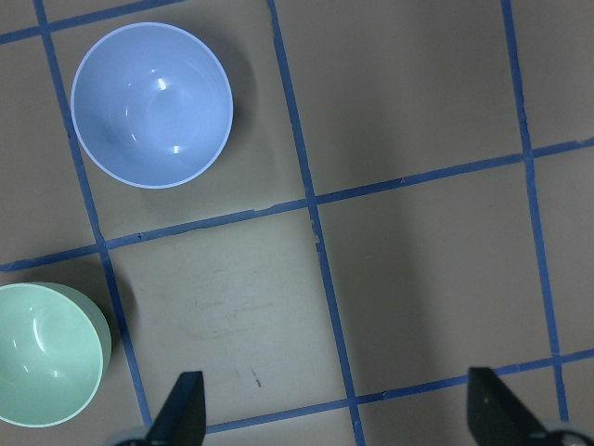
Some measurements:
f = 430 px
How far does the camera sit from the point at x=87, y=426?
Approximately 51.2cm
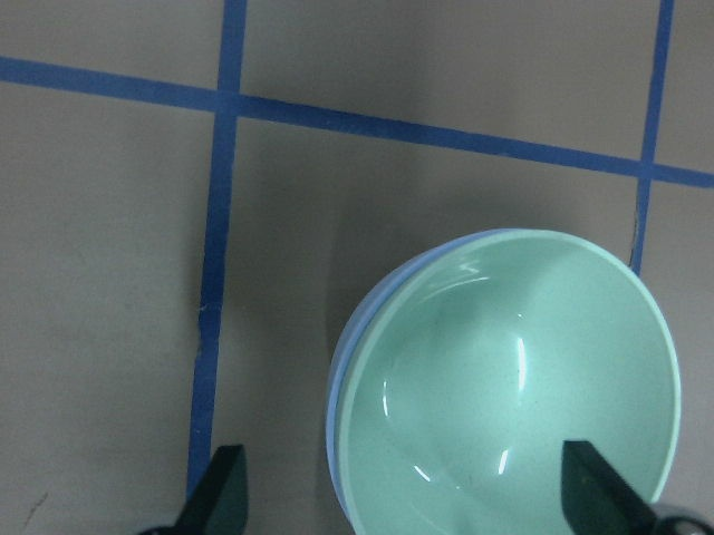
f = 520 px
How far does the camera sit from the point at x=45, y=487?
Approximately 23.0cm
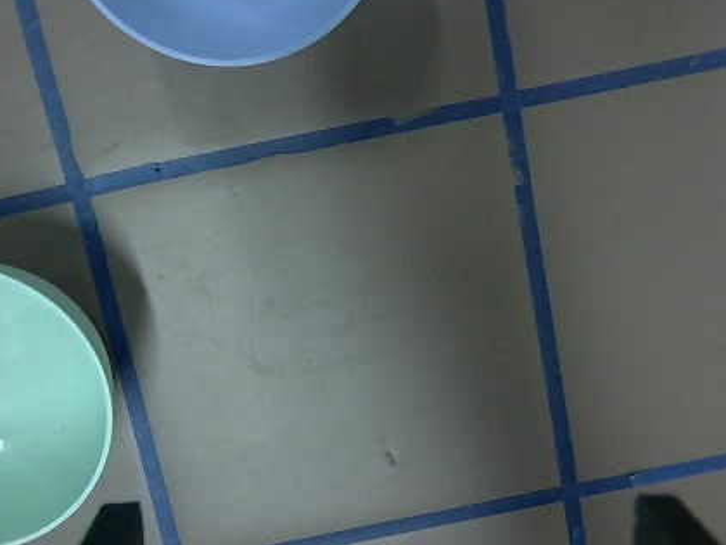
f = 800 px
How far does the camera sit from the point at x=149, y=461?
Approximately 47.2cm
